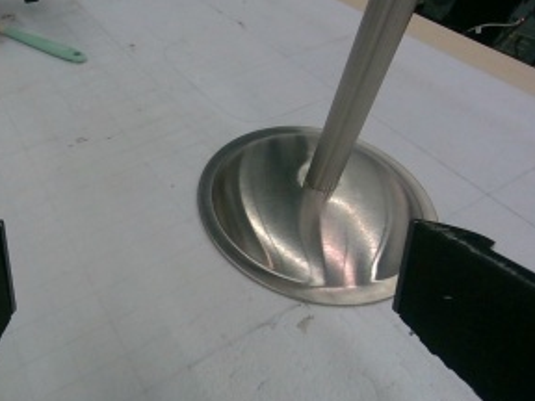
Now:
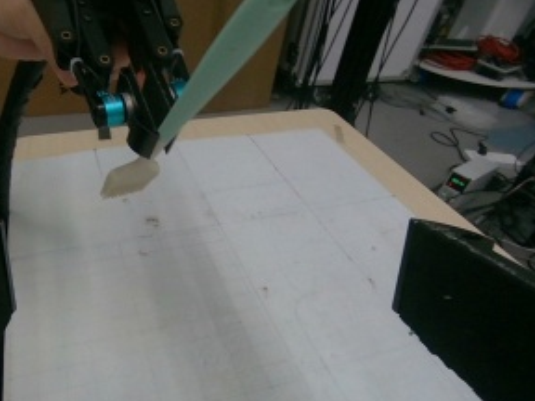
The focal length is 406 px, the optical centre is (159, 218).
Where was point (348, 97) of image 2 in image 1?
out of view
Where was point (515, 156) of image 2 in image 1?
out of view
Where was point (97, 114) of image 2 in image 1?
moved
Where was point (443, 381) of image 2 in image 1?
[309, 77]
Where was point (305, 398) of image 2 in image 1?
[174, 111]
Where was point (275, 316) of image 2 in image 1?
[143, 62]
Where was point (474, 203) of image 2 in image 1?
hidden
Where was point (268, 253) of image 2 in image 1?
[135, 20]
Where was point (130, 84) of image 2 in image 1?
out of view
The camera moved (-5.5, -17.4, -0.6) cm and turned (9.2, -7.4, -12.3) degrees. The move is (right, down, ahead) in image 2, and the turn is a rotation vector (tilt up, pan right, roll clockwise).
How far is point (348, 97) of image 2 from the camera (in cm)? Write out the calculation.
In image 1: out of view, so can't triangulate
Depth by eye ~ 137.6 cm
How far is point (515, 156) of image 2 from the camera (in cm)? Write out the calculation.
In image 1: out of view, so can't triangulate
Depth by eye ~ 184.9 cm
